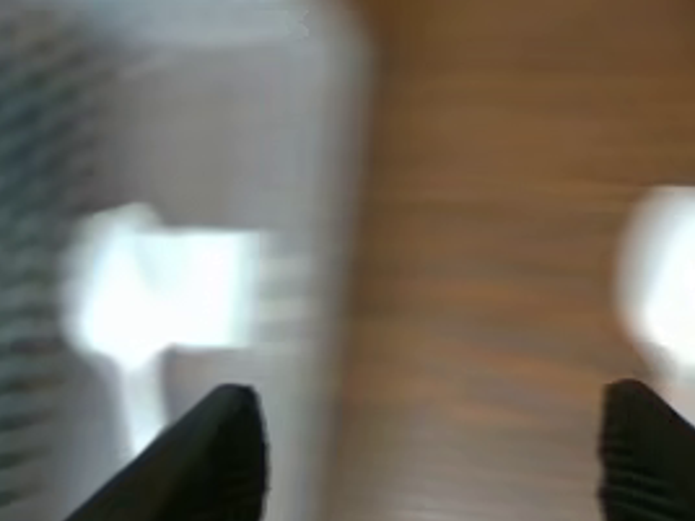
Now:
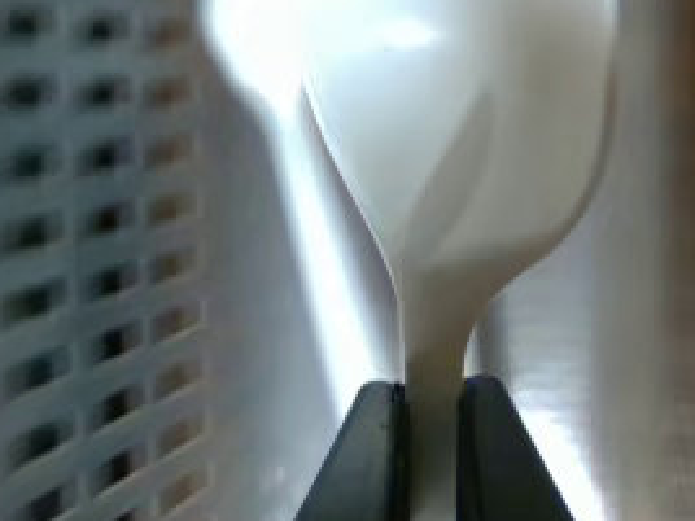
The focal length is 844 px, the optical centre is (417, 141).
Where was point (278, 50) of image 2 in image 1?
[133, 338]
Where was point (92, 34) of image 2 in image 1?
[22, 330]
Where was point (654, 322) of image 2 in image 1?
out of view
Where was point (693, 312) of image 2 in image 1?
out of view
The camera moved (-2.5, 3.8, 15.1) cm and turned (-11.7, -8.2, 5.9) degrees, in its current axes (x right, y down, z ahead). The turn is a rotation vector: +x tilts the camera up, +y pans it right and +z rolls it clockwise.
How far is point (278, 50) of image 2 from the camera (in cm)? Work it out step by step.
In image 1: (133, 338)
Lens distortion: small
Without the rotation = (133, 338) rotated by (11.7, 8.2, -5.9) degrees = (280, 179)
Shift in y = 179 − 50 = 129 px
Pixels from centre = 179 − 141 = 38 px
Depth = (focal length × move down − pixels from centre × move ahead) ÷ shift = (844 × 3.8 − 38 × 15.1) ÷ 129 = (3207.2 − 573.8) ÷ 129 = 2633.4 ÷ 129 = 20.4 cm
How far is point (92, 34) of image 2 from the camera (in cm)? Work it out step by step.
In image 1: (22, 330)
Lens distortion: small
Without the rotation = (22, 330) rotated by (11.7, 8.2, -5.9) degrees = (180, 180)
Shift in y = 180 − 34 = 146 px
Pixels from centre = 180 − 141 = 39 px
Depth = (focal length × move down − pixels from centre × move ahead) ÷ shift = (844 × 3.8 − 39 × 15.1) ÷ 146 = (3207.2 − 588.9) ÷ 146 = 2618.3 ÷ 146 = 17.9 cm
